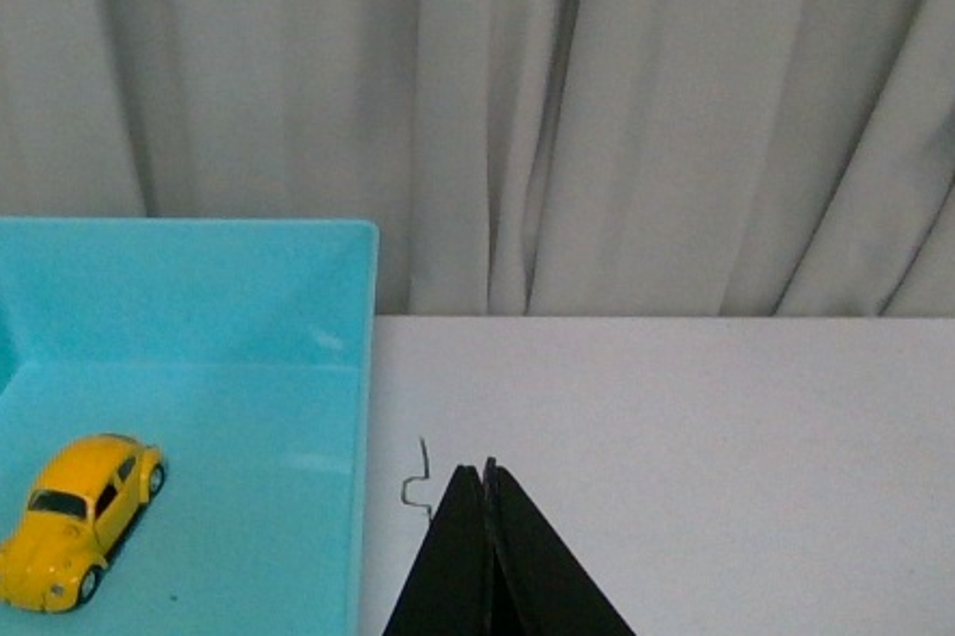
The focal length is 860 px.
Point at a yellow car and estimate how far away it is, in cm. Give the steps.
Position in the image: (93, 488)
Opposite edges: (20, 607), (127, 438)
Size in pixels = √((127 - 20)² + (607 - 438)²) = 200 px
Physical size ≈ 9.0 cm
Depth = focal length · physical size / size in pixels = 860 · 9.0 / 200 = 38.7 cm
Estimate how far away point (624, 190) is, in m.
0.549
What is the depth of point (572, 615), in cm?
7.3
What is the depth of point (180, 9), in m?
0.485
